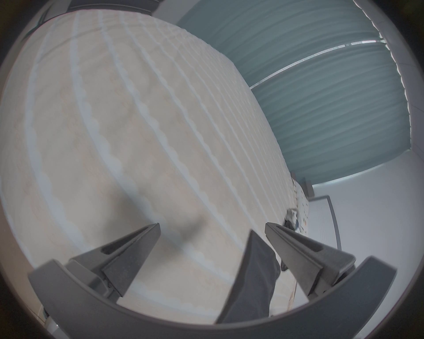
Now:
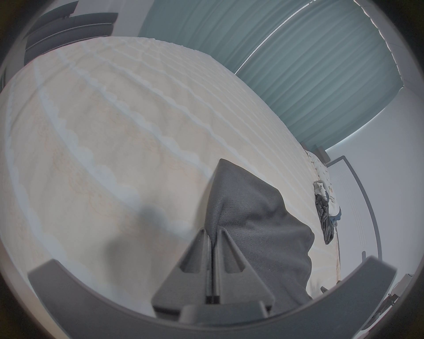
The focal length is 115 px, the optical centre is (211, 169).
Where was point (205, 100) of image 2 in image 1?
[197, 92]
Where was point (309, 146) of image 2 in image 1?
[298, 177]
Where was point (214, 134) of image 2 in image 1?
[188, 118]
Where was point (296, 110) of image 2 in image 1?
[296, 139]
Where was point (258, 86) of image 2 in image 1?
[268, 106]
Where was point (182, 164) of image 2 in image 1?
[144, 125]
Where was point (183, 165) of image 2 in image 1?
[144, 126]
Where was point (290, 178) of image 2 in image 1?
[259, 190]
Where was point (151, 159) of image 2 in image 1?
[122, 113]
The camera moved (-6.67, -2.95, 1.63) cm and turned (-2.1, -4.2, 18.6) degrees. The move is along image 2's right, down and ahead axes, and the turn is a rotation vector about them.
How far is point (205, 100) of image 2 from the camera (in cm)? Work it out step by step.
Match in image 1: (197, 92)
Lens distortion: too large to triangulate
Depth by eye ≈ 23.8 cm
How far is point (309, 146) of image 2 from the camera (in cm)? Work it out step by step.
Match in image 1: (298, 177)
Lens distortion: too large to triangulate
Depth by eye ≈ 143.7 cm
